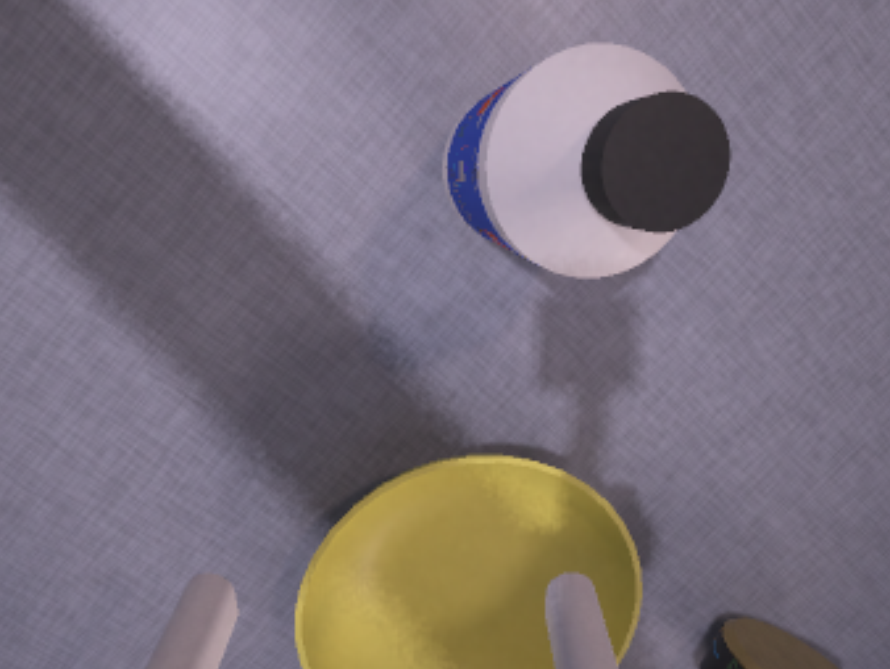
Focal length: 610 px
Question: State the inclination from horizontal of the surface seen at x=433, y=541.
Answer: 0 deg

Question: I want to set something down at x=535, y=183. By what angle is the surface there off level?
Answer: 54 deg

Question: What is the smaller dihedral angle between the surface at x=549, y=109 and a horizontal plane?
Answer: 55 deg

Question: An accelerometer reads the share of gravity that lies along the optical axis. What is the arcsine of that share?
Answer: 73 deg

